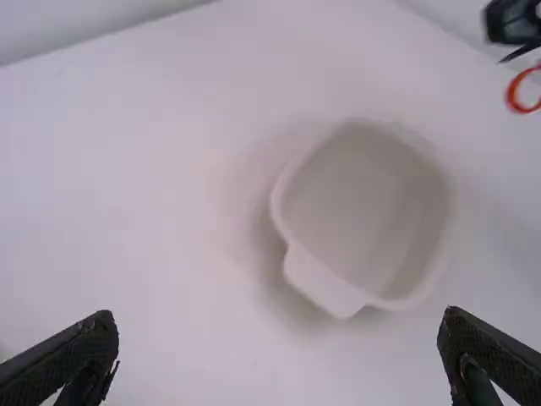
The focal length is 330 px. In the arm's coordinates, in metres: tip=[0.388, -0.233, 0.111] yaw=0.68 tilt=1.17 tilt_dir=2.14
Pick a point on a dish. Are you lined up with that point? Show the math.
Dish: pixel (363, 228)
Going straight down, the gripper lands: below the image
Error right in the image ≈ 0.119 m
Error up in the image ≈ 0.152 m
Image right, in the arm's axes = (cos(yaw), sin(yaw)) = (cos(0.68), sin(0.68)) = (0.778, 0.629)
Image up, in the arm's axes = (-sin(yaw), cos(yaw)) = (-0.629, 0.778)
Move = error right · image right + error up · image up = 0.119 · (0.778, 0.629) + 0.152 · (-0.629, 0.778) = (-0.003, 0.193) m
New position = tip + move = (0.388, -0.233) + (-0.003, 0.193) = (0.385, -0.040) m
Distance to move = √((-0.003)² + 0.193²) = 0.193 m
Lined up (within 0.02 m)? 0.193 ≥ 0.02, so no
